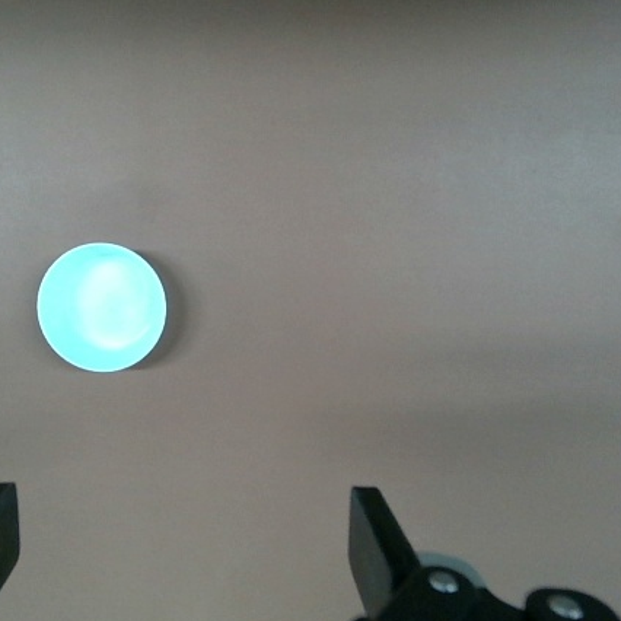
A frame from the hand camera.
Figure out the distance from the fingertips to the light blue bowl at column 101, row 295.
The straight-line distance between the gripper tips and the light blue bowl is 407 millimetres.
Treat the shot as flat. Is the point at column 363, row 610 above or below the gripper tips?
In the shot, the point at column 363, row 610 is below the gripper tips.
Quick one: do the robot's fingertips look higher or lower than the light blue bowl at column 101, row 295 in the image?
In the image, the robot's fingertips appear lower than the light blue bowl at column 101, row 295.
